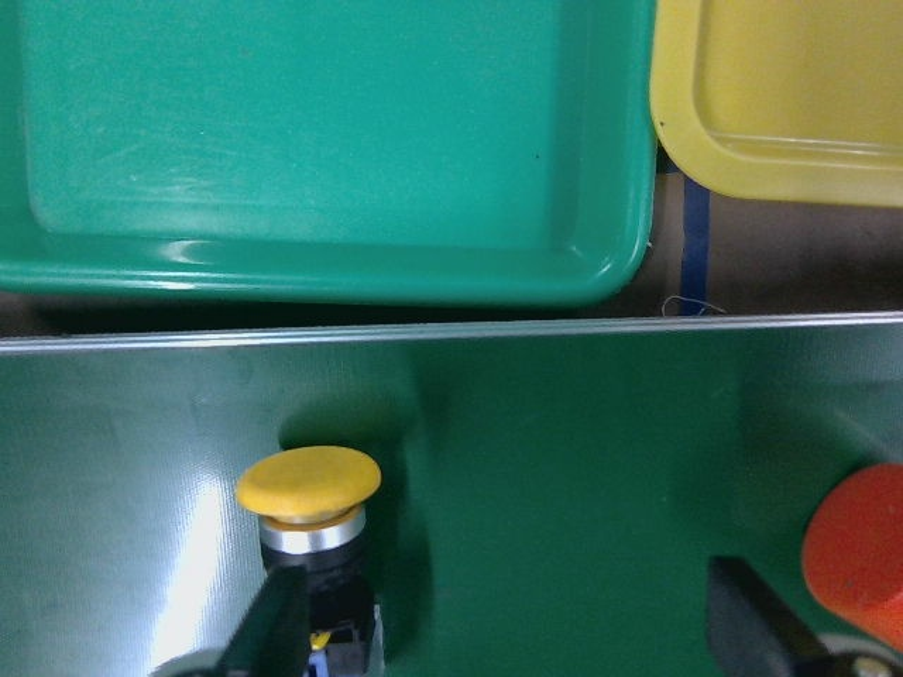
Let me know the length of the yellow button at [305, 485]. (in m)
0.038
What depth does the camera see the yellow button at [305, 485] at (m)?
0.173
